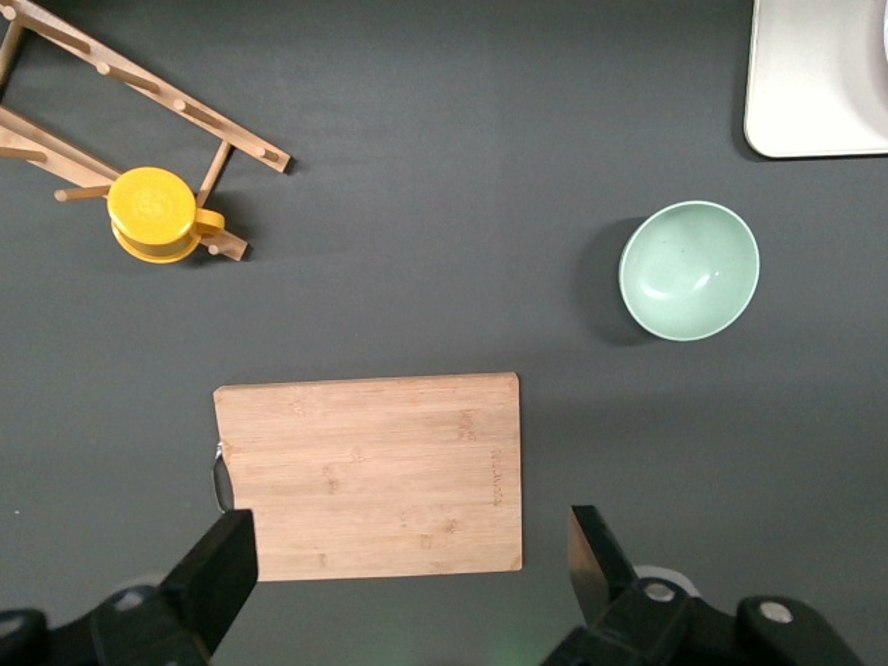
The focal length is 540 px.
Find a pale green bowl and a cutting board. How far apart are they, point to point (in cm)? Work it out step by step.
Pale green bowl: pixel (688, 264), depth ≈ 55.2 cm
Cutting board: pixel (365, 477), depth ≈ 60.1 cm
Gap across the image ≈ 41.2 cm
Depth gap = 60.1 − 55.2 = 4.9 cm
Straight-line distance = √(gap across the image² + depth gap²) = √(41.2² + 4.9²) = 41.5 cm
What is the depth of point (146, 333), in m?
0.578
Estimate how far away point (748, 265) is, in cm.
51.6
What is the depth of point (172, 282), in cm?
56.6
